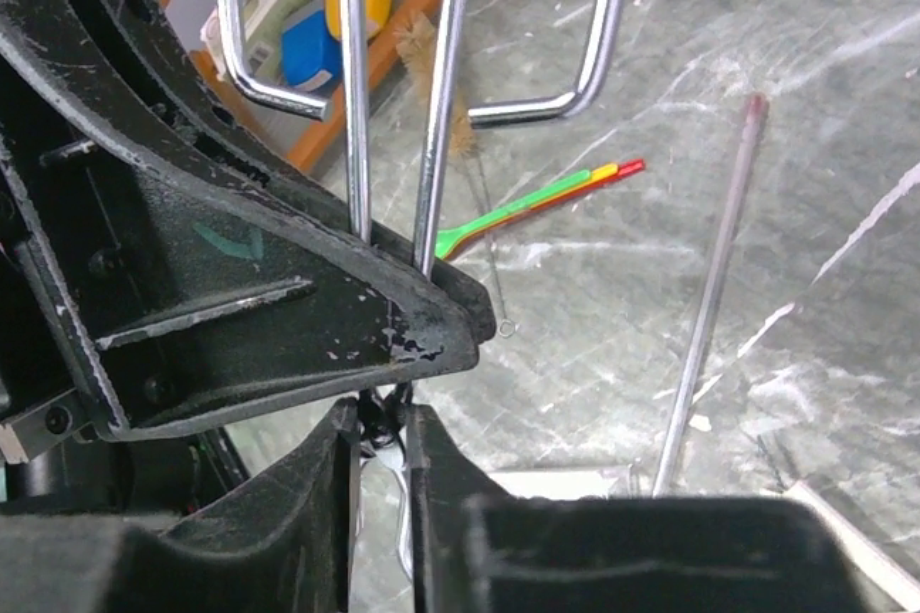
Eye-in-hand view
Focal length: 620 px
> Approach-axis distance from fingertips to the thin rod at x=707, y=284, please.
0.118m.
> To get my fingers lined up with the thin rod at x=707, y=284, which way and how far do I move sideways?
0.140m to the right.
